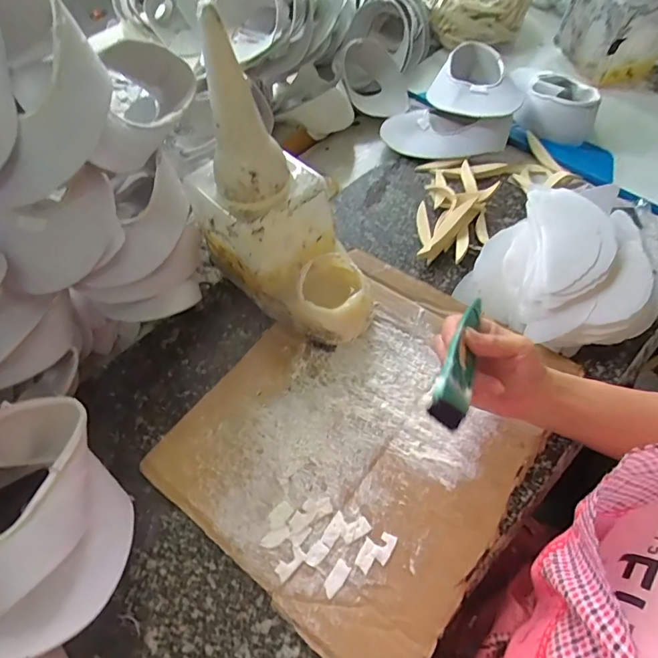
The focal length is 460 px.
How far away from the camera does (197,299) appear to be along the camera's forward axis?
50.7 centimetres

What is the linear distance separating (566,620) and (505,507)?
0.386 ft

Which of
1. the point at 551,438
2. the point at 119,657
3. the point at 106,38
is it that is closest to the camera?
the point at 119,657

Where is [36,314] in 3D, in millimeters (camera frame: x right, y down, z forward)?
(-261, -13, 411)

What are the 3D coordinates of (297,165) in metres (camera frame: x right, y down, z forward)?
(-0.030, -0.160, 0.452)

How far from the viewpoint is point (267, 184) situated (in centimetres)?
41.4

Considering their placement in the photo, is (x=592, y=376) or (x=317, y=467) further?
(x=592, y=376)

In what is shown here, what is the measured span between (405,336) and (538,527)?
0.252m

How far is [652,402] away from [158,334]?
0.466 meters

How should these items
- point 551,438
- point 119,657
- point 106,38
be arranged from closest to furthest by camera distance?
point 119,657 → point 551,438 → point 106,38

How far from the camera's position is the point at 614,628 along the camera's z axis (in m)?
0.212

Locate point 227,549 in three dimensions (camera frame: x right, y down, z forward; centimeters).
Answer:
(-8.2, 17.8, 37.2)

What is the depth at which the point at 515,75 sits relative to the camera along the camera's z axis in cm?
66.6

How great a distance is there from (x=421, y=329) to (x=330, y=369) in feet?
0.339

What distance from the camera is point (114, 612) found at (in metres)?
0.358

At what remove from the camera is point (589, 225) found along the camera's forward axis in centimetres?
45.8

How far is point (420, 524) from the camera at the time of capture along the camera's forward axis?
0.374 m

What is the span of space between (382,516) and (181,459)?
18.3 centimetres

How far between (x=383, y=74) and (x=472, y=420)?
57.4 centimetres

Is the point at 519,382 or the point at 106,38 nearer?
the point at 519,382

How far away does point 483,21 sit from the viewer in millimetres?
725

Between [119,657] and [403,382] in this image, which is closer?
[119,657]

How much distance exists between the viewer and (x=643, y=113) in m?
0.614
